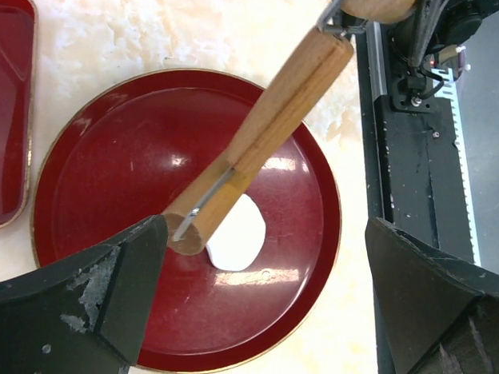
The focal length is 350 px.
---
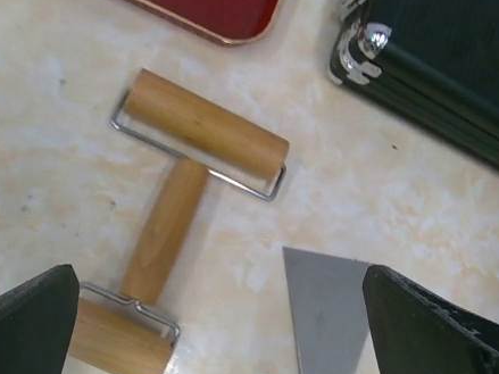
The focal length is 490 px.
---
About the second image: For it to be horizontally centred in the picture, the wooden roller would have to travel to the right.
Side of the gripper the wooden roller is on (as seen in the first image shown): right
